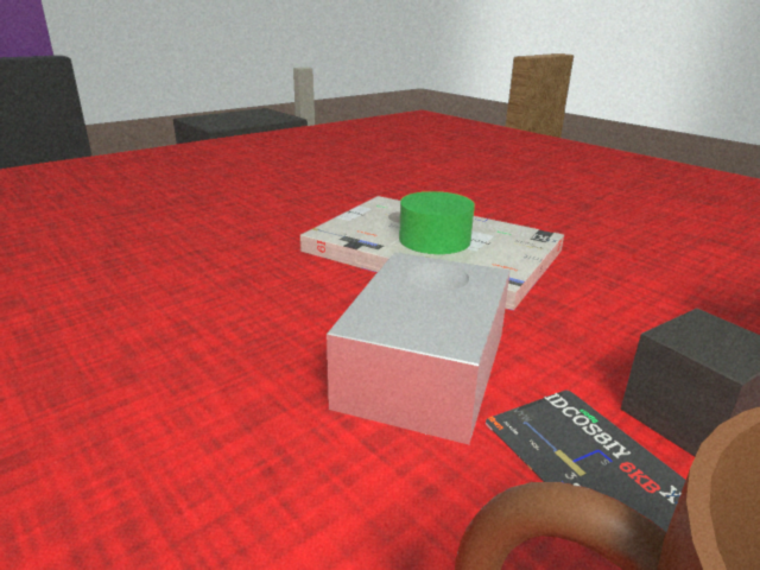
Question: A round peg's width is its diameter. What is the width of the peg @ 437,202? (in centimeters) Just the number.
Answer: 5.5

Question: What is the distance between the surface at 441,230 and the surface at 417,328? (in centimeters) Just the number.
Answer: 15.3

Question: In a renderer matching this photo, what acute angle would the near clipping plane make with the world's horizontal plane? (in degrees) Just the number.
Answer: 63

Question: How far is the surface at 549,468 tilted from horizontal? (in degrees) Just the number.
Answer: 0

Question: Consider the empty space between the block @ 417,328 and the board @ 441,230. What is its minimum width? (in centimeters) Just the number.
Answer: 3.4

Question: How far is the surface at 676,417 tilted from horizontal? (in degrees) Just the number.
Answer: 90

